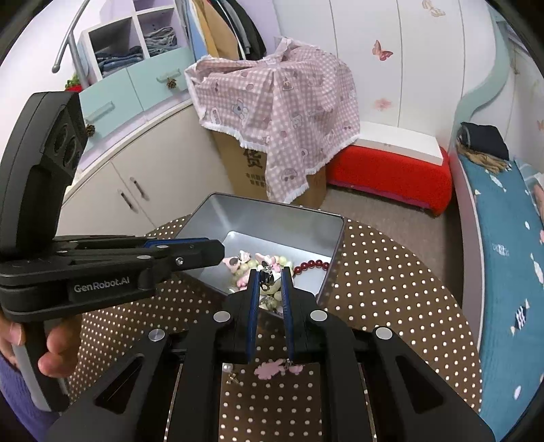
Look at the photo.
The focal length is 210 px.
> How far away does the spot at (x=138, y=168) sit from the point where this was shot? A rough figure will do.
70 centimetres
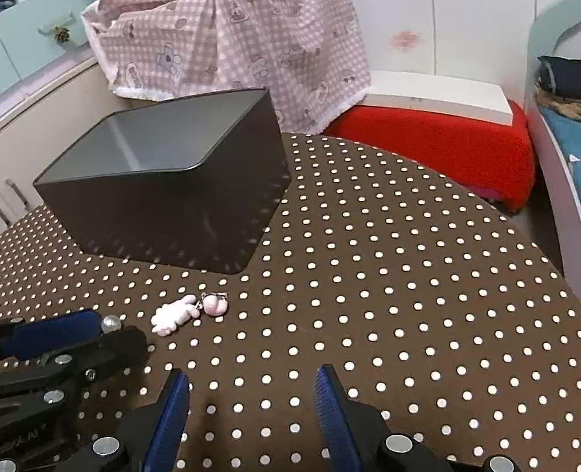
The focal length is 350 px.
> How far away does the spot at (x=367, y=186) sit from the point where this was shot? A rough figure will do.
23 centimetres
